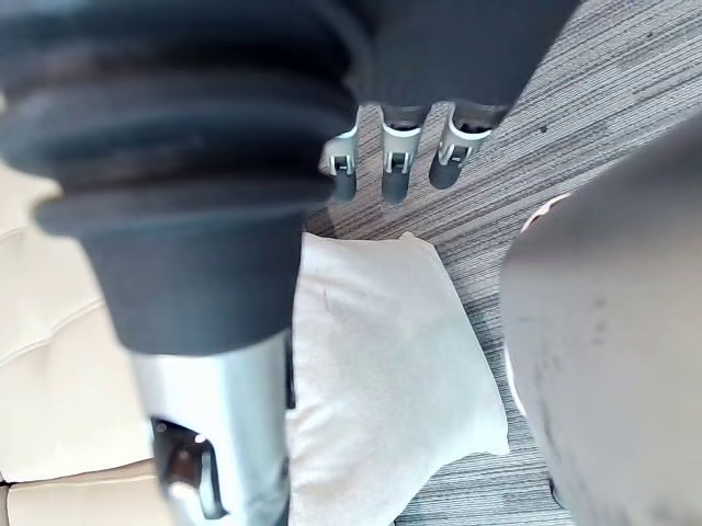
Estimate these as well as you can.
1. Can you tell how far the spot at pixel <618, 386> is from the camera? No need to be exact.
8 cm.
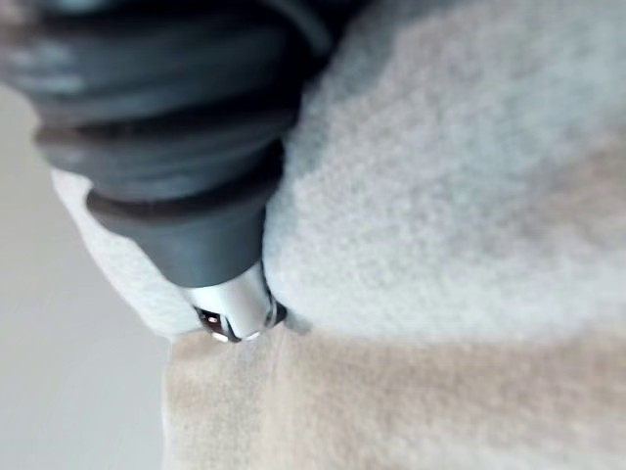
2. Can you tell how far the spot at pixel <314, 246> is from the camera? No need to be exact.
7 cm.
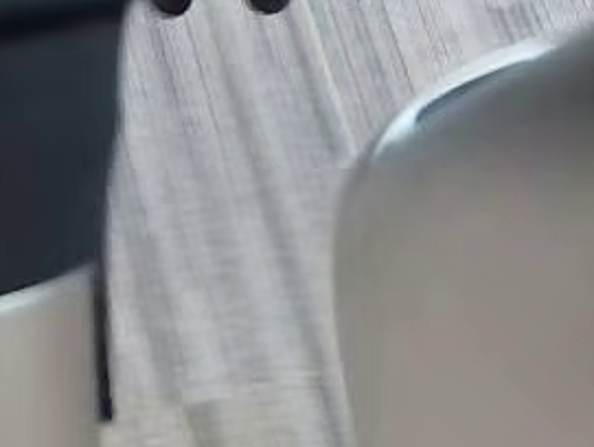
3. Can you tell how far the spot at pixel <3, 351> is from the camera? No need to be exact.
5 cm.
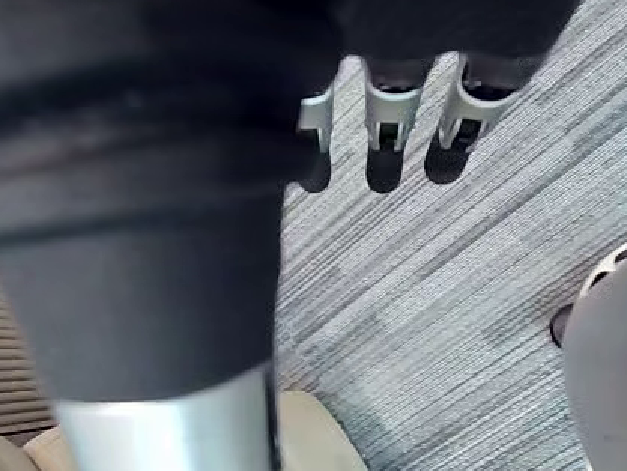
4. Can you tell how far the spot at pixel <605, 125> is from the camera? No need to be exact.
56 cm.
